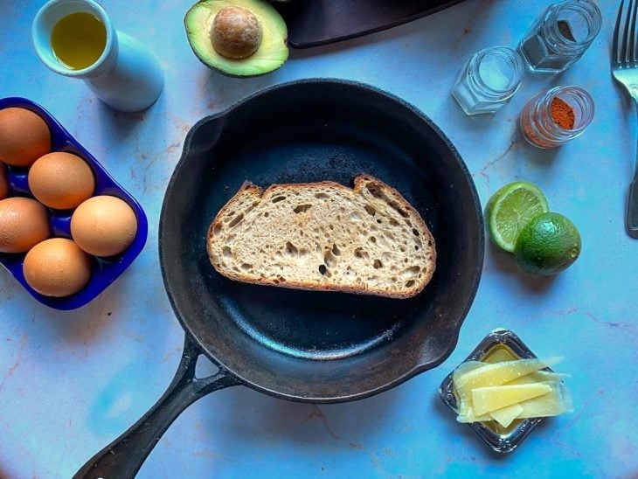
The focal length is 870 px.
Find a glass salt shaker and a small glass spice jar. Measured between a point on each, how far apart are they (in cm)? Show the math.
Glass salt shaker: at (488, 79), depth ≈ 59.5 cm
Small glass spice jar: at (557, 116), depth ≈ 58.3 cm
Difference across the image ≈ 5.1 cm
Depth difference = 59.5 - 58.3 = 1.2 cm
Distance = √(difference across the image² + depth difference²) = √(5.1² + 1.2²) = 5.2 cm
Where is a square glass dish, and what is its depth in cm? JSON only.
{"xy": [495, 354], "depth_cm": 59.4}
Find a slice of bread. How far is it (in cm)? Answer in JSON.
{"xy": [323, 239], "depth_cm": 58.9}
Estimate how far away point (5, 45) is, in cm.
60.7
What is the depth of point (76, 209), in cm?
56.3
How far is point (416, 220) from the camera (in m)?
0.585
